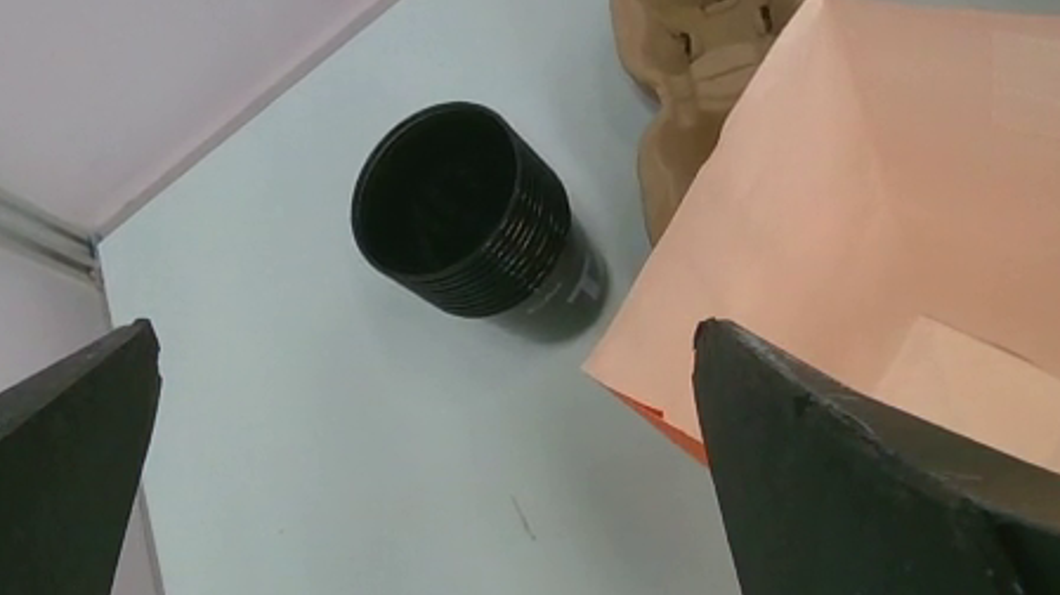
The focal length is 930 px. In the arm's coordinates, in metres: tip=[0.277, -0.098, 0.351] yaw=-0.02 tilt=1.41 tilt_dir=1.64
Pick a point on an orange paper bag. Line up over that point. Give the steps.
Orange paper bag: pixel (931, 204)
Going straight down, the gripper lands at: (818, 579)
Error right in the picture ≈ 0.082 m
Error up in the picture ≈ 0.094 m
Picture right, in the arm's axes = (cos(yaw), sin(yaw)) = (cos(-0.02), sin(-0.02)) = (1.000, -0.020)
Picture up, in the arm's axes = (-sin(yaw), cos(yaw)) = (0.020, 1.000)
Move = error right × picture right + error up × picture up = 0.082 × (1.000, -0.020) + 0.094 × (0.020, 1.000) = (0.084, 0.092) m
Target = tip + move = (0.277, -0.098) + (0.084, 0.092) = (0.361, -0.006) m
Length of the move = √(0.084² + 0.092²) = 0.125 m
Lined up before the move (within 0.02 m)? 0.125 ≥ 0.02, so no
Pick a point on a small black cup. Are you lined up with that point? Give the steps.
Small black cup: pixel (463, 218)
Going straight down, the gripper lands at: (818, 579)
Error right in the picture ≈ -0.128 m
Error up in the picture ≈ 0.179 m
Picture right, in the arm's axes = (cos(yaw), sin(yaw)) = (cos(-0.02), sin(-0.02)) = (1.000, -0.020)
Picture up, in the arm's axes = (-sin(yaw), cos(yaw)) = (0.020, 1.000)
Move = error right × picture right + error up × picture up = -0.128 × (1.000, -0.020) + 0.179 × (0.020, 1.000) = (-0.124, 0.182) m
Target = tip + move = (0.277, -0.098) + (-0.124, 0.182) = (0.153, 0.084) m
Length of the move = √((-0.124)² + 0.182²) = 0.220 m
Lined up (within 0.02 m)? 0.220 ≥ 0.02, so no
